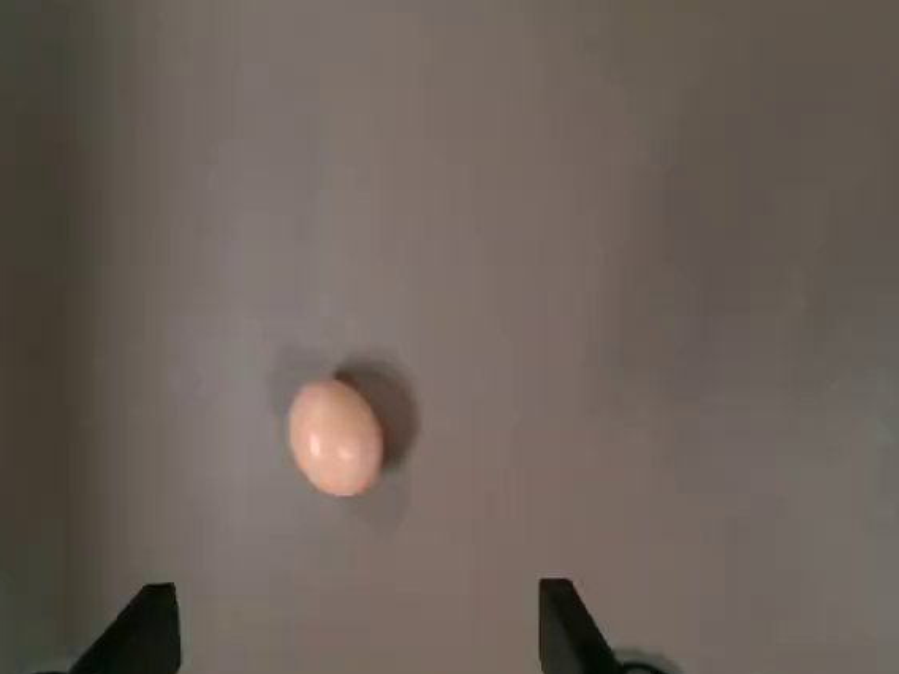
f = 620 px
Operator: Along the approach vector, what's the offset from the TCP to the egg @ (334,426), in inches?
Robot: 4.9 in or so.
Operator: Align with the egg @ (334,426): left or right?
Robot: Confirmed: left.
